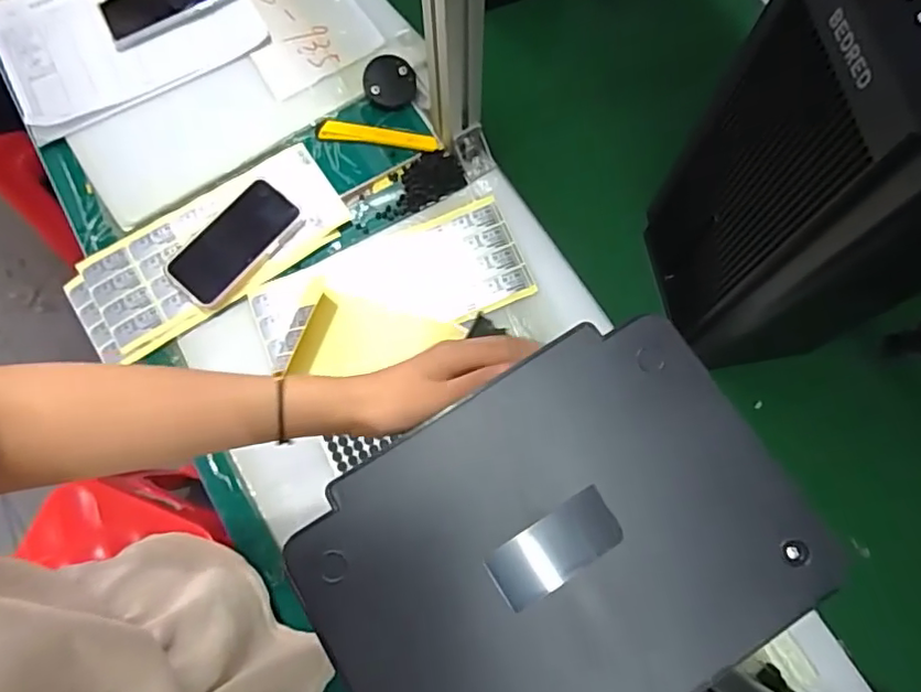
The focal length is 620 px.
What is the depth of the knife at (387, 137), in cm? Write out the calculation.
Edges: (316, 128), (439, 143)
Actual size parallel to the image plane ≈ 14.0 cm
Apparent size = √((439 - 316)² + (143 - 128)²) = 124 px
Depth = focal length · actual size / apparent size = 620 · 14.0 / 124 = 70.0 cm
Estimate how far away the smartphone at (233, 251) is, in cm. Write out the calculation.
Edges: (185, 293), (283, 194)
Actual size parallel to the image plane ≈ 14.9 cm
Apparent size = √((283 - 185)² + (293 - 194)²) = 139 px
Depth = focal length · actual size / apparent size = 620 · 14.9 / 139 = 66.5 cm
